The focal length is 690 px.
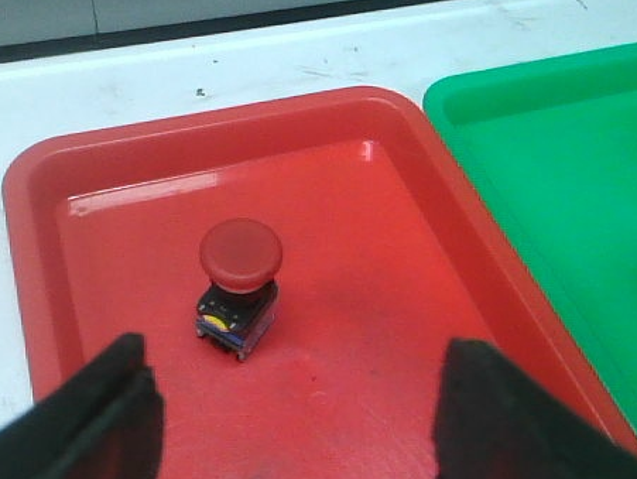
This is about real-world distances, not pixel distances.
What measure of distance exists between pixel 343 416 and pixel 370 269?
9.3cm

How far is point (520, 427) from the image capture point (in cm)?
8.8

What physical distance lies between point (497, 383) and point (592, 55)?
0.482 metres

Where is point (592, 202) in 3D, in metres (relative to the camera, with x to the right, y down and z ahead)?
(0.182, -0.024, 0.465)

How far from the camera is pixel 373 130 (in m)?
0.468

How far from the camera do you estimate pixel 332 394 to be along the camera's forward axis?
35.9 centimetres

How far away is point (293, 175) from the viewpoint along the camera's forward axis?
17.63 inches

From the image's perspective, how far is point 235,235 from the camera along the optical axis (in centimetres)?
32.1

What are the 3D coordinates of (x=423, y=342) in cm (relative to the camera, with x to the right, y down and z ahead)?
(5.7, 5.7, 38.4)

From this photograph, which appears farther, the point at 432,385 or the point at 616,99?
the point at 616,99

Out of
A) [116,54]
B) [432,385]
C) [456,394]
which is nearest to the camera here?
[456,394]

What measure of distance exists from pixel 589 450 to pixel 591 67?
0.484m

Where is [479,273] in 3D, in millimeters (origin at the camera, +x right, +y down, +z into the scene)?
(92, 19, 397)

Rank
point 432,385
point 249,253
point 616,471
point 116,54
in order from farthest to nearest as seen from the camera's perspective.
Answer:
point 116,54, point 432,385, point 249,253, point 616,471

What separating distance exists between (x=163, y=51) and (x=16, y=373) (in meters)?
0.266

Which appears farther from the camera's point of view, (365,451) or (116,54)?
(116,54)

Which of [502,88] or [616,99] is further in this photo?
[616,99]

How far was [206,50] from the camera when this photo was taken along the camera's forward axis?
0.518 m

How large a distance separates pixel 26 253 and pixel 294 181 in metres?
0.167

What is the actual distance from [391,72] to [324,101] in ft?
0.321

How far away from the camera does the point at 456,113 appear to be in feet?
1.590

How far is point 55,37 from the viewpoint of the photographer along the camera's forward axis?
49.3 cm

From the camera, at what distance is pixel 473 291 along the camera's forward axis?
0.402 meters
